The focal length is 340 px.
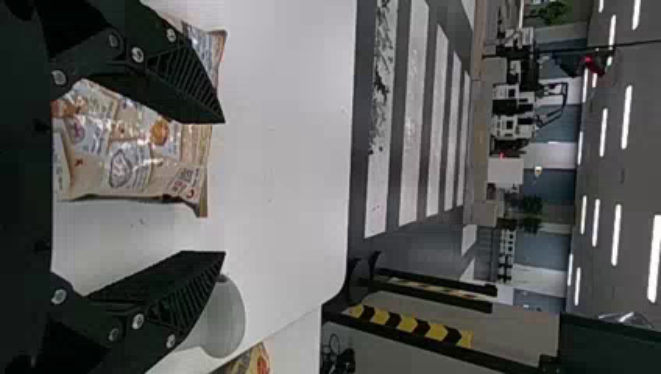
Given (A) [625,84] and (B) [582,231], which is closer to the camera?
(A) [625,84]

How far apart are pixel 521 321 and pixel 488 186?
7056 mm

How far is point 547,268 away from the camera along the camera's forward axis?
13.049 metres

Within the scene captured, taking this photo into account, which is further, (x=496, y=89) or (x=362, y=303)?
(x=496, y=89)

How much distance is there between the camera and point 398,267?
3.204m

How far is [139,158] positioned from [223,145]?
0.134 meters

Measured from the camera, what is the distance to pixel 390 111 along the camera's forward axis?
9.142 feet

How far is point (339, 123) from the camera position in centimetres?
56.5

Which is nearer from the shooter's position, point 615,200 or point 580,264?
point 615,200

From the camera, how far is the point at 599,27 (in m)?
10.048

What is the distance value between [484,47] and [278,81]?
6707 millimetres

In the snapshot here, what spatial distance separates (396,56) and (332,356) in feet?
7.635

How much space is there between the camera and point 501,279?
543.08 inches

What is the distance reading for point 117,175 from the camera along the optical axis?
0.723 ft

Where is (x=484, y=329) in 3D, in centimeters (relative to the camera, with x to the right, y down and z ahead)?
(96.7, 94.1, 219.6)

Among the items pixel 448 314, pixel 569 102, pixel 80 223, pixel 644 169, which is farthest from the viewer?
pixel 569 102

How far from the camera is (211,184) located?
1.153 feet

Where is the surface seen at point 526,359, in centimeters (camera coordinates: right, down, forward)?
(108.7, 99.3, 191.6)

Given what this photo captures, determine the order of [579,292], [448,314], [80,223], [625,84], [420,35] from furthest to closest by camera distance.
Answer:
1. [579,292]
2. [625,84]
3. [420,35]
4. [448,314]
5. [80,223]

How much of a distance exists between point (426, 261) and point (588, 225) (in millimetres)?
8546

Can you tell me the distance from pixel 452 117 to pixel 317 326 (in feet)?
15.629

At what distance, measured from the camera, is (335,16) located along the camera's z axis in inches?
21.09

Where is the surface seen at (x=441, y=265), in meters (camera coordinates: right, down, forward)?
(1.546, 1.170, 4.925)
